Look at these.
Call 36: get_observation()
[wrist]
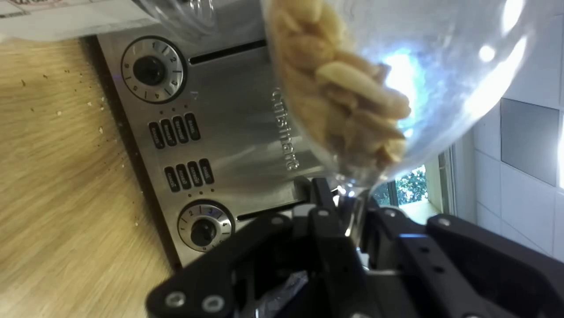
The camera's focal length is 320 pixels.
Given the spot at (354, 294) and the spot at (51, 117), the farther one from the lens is the spot at (51, 117).
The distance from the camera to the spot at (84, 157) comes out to 0.23 m.
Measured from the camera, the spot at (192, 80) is 0.26 m away.
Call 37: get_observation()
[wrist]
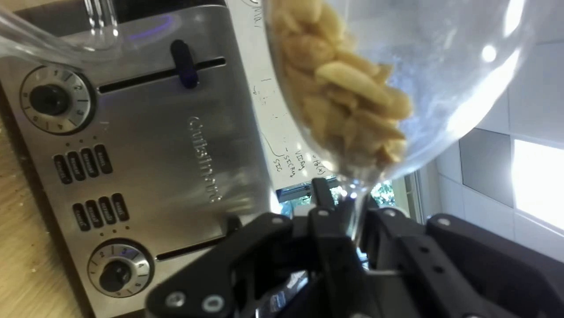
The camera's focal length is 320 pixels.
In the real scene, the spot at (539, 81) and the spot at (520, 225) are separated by 1.11 m, point to point.
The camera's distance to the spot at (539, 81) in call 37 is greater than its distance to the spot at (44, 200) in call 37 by 1.78 m.
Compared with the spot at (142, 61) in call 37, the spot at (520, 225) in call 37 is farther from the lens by 2.25 m.
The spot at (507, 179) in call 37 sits 2.50 m from the camera.
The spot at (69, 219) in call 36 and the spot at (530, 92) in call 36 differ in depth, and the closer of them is the spot at (69, 219) in call 36.
